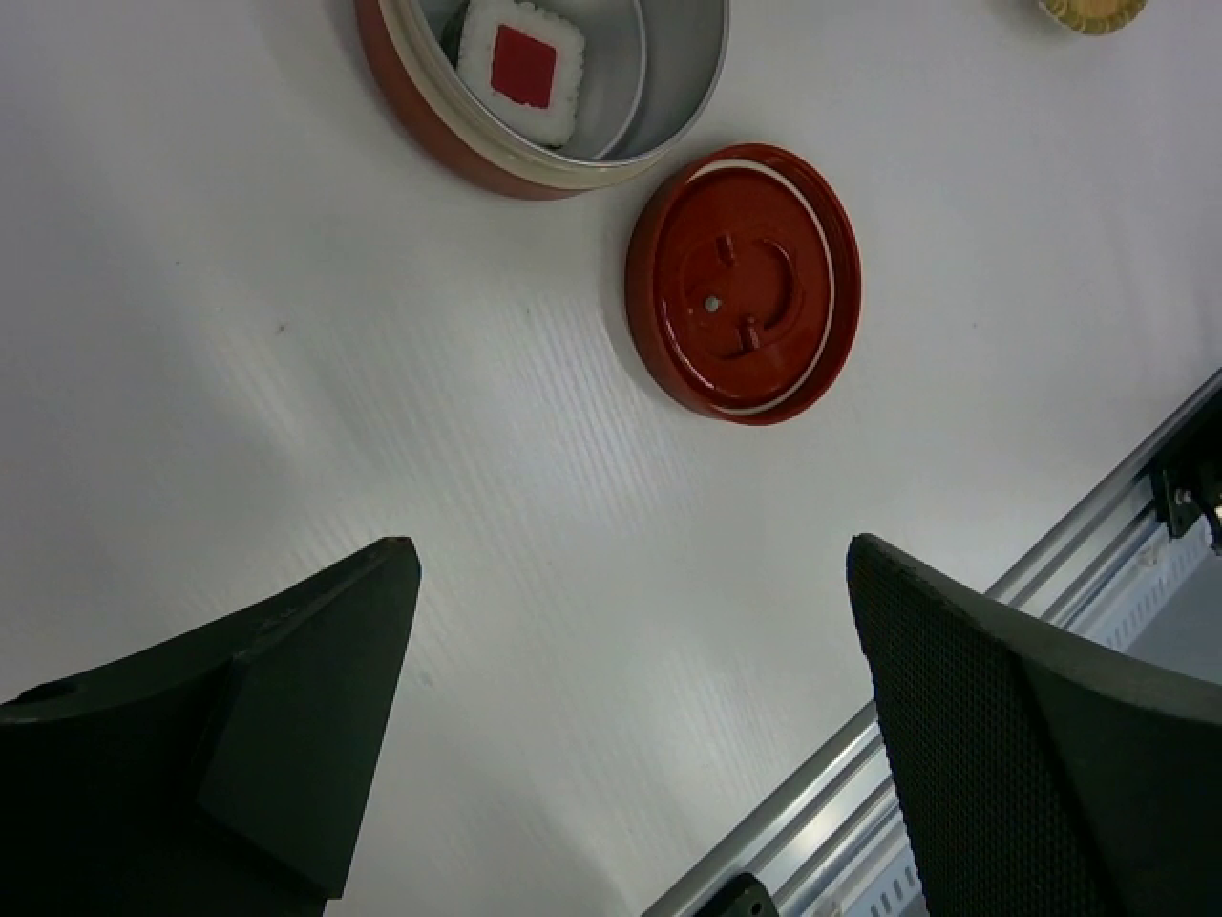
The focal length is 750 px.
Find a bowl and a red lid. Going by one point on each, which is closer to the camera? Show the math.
Bowl: pixel (655, 52), depth ≈ 27.9 cm
Red lid: pixel (745, 262), depth ≈ 32.4 cm
Depths: 27.9 < 32.4
Closer: bowl
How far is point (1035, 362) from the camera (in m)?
0.451
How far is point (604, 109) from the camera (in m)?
0.281
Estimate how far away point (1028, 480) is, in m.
0.463
